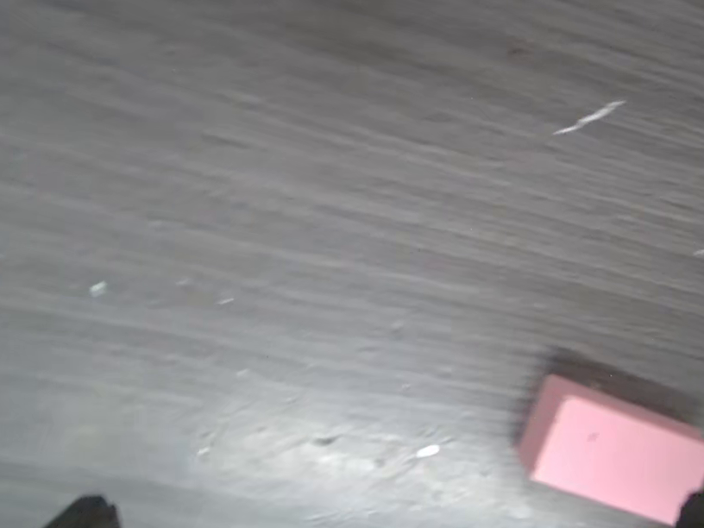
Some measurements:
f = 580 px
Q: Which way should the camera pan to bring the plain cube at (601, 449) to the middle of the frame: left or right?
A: right
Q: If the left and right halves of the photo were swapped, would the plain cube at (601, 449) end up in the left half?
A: yes
